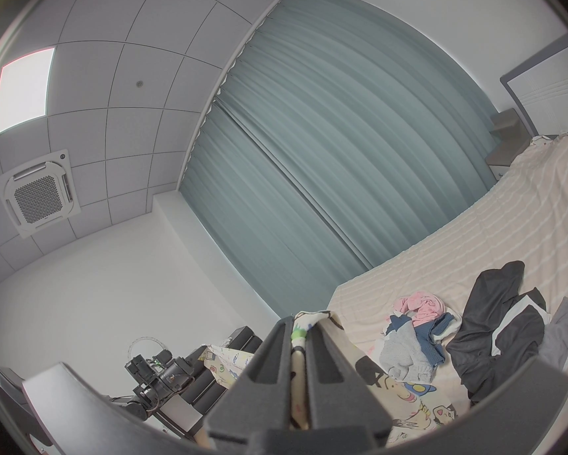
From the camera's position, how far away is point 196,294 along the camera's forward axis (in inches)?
87.88

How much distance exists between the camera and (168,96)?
1.307 meters

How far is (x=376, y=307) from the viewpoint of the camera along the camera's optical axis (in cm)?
80.7

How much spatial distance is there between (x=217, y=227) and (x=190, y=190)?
78.8 cm

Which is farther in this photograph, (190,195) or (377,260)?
(190,195)

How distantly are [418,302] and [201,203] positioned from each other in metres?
2.651

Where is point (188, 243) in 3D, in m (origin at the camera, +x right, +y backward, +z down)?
(-1.364, -2.252, 0.224)

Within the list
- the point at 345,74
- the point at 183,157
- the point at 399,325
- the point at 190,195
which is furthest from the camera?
the point at 190,195

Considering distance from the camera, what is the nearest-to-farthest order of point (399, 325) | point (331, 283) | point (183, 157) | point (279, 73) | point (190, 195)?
point (399, 325), point (279, 73), point (331, 283), point (183, 157), point (190, 195)

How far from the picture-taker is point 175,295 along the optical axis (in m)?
2.048

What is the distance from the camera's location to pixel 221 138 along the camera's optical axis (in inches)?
71.94

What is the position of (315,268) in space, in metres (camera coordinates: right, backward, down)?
(0.337, -1.785, 0.442)

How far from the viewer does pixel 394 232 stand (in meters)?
1.253

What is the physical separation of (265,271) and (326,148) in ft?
5.297

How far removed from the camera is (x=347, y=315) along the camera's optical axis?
957 mm

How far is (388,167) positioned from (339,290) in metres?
1.075

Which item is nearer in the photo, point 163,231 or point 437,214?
point 437,214

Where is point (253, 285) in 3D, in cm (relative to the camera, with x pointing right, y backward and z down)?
(-44.4, -239.9, 83.9)

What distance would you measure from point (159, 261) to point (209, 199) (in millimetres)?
1178

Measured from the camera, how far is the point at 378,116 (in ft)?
3.367

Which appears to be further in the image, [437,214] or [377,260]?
[377,260]

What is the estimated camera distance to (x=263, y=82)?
4.452 ft

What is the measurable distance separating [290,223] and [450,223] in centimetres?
136.9
